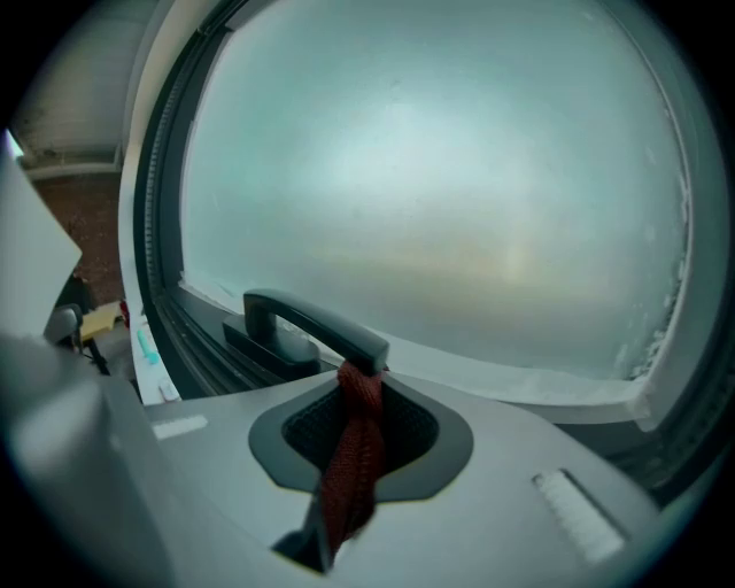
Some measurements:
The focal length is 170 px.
1. Farther one, the spot at pixel <405, 304> or the spot at pixel <343, 353>?
spot at pixel <405, 304>
2. Depth reading at the spot at pixel <392, 140>? [m] No need to be exact. Just the number.
0.09
3. what is distance between the spot at pixel <415, 395> and the spot at pixel <307, 405>
[m] No need to be exact. Just the number.
0.05
